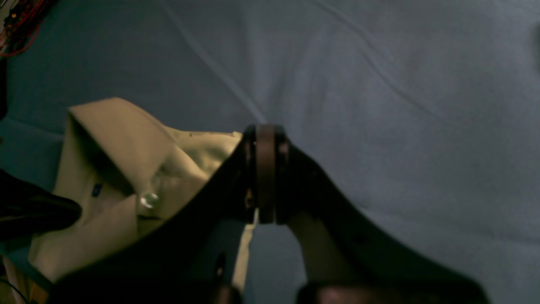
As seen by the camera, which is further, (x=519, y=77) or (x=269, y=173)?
(x=519, y=77)

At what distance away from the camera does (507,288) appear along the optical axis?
16.2 cm

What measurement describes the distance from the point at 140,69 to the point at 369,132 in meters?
0.29

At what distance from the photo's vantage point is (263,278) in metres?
0.19

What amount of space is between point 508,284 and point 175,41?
406mm

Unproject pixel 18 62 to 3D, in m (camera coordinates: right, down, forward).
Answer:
(-0.397, -0.142, 0.355)

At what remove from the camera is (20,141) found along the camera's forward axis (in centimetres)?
30.5

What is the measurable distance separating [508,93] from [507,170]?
0.241 ft

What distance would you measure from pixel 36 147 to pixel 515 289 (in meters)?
0.51

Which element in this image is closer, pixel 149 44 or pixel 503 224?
pixel 503 224

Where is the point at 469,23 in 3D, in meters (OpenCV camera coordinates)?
(0.206, -0.134, 0.236)

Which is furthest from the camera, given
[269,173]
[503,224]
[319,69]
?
[319,69]

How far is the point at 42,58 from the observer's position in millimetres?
346

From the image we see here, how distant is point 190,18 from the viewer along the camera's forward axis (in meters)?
0.31

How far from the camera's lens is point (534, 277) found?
16.1 centimetres

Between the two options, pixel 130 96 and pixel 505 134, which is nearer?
pixel 505 134

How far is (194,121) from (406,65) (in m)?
0.23

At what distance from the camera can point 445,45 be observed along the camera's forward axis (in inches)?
9.11

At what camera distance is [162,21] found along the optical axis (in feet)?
1.05

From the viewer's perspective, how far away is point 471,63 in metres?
0.22

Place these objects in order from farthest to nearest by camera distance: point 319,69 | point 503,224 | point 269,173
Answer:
point 319,69 > point 503,224 > point 269,173

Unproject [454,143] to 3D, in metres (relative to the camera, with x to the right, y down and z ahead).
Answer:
(0.160, -0.008, 0.199)

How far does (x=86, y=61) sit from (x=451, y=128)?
449 millimetres
